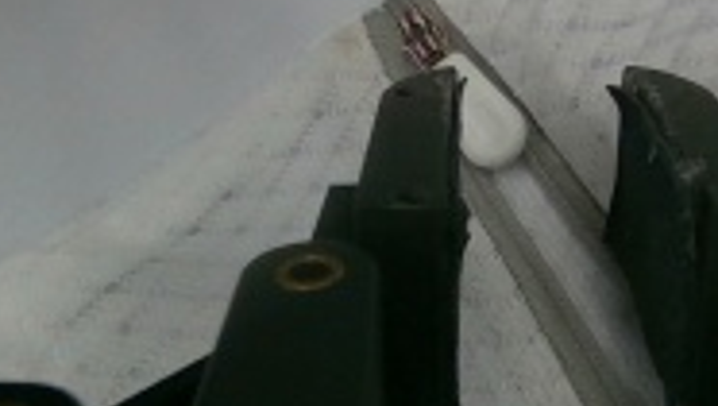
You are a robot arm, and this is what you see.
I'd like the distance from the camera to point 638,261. Around 9.0 cm
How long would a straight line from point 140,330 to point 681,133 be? Around 8.9 cm
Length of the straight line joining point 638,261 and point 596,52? Around 4.8 cm
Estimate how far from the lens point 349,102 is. Around 14.2 cm
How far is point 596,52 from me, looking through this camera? Around 12.7 cm
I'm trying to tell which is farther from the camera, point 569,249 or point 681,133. Point 569,249
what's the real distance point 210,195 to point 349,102 Around 2.8 cm
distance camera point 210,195 Around 14.6 cm
